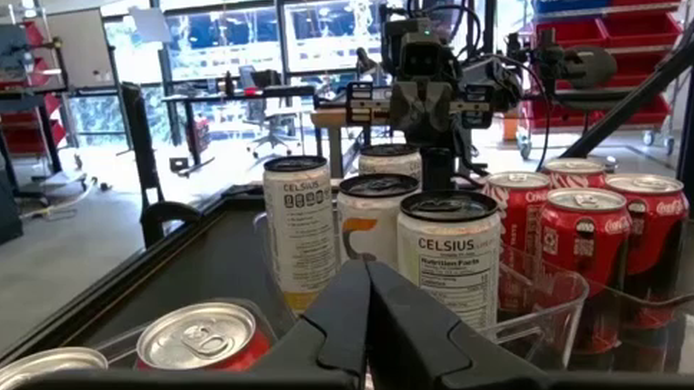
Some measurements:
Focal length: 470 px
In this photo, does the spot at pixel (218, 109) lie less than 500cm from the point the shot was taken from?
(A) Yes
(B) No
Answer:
A
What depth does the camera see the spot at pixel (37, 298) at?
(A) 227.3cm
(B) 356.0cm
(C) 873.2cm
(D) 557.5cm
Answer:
A
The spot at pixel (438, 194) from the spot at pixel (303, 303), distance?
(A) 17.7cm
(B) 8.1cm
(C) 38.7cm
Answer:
A
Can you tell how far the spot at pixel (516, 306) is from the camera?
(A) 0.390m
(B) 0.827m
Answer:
A
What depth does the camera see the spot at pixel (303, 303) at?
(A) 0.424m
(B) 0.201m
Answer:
A
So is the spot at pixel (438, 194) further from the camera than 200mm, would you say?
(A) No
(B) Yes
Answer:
B
